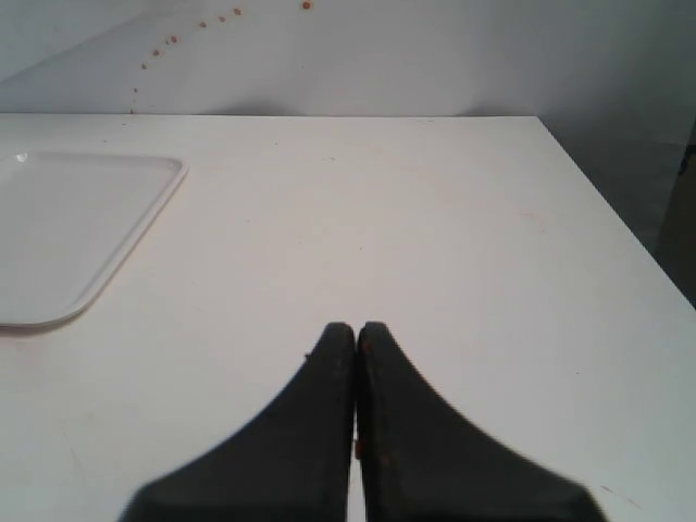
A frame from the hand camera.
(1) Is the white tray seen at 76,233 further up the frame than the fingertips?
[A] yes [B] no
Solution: A
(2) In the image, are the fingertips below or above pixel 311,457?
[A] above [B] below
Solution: A
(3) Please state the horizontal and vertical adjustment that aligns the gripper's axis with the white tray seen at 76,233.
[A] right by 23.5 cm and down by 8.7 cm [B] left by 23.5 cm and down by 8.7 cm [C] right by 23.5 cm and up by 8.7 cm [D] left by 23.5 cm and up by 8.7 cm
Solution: B
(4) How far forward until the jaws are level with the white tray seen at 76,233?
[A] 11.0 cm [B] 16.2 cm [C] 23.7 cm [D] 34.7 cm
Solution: D
